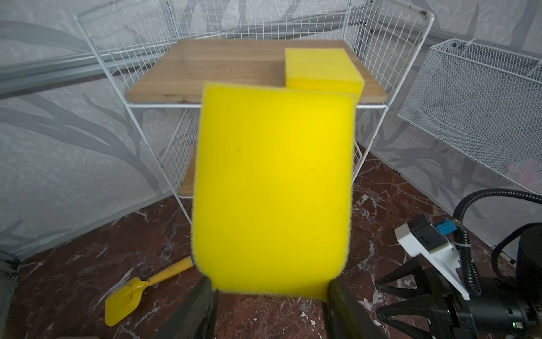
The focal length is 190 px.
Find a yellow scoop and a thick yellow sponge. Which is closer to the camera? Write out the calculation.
Yellow scoop: at (123, 300), depth ≈ 42.7 cm
Thick yellow sponge: at (273, 182), depth ≈ 7.4 cm
Compare the depths: 7.4 < 42.7
Closer to the camera: thick yellow sponge
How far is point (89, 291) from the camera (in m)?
0.458
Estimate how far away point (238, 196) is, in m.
0.073
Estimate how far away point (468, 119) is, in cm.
50.8
